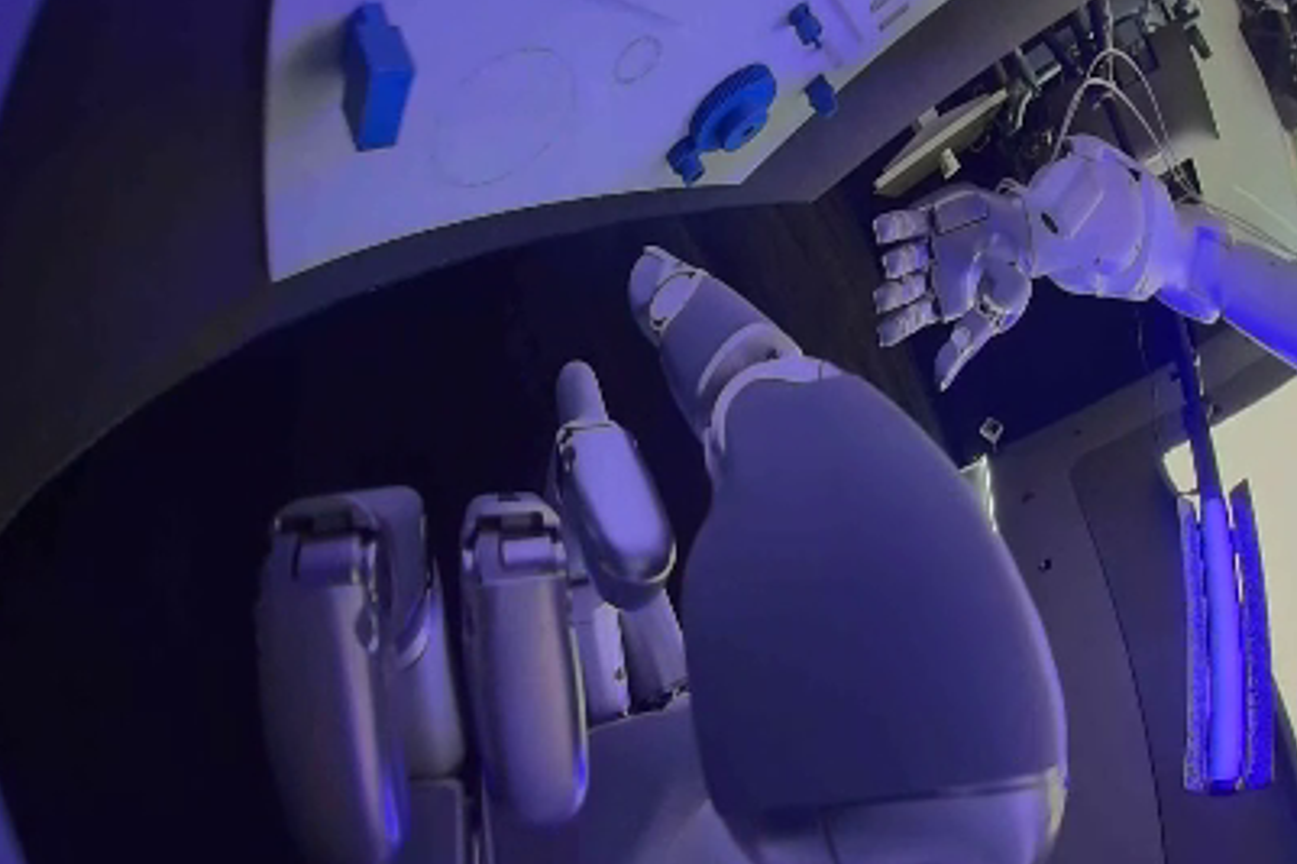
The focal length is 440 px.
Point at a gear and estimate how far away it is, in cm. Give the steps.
Location: (726, 111)
Edge pixels: (697, 148), (771, 74)
Span in pixels = √((771 − 697)² + (148 − 74)²) = 105 px
True span ≈ 5.8 cm
Distance from the camera = focal length × true span / span in pixels = 440 × 5.8 / 105 = 24.3 cm
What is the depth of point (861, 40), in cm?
24.3
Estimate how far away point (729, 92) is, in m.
0.216
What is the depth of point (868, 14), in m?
0.206
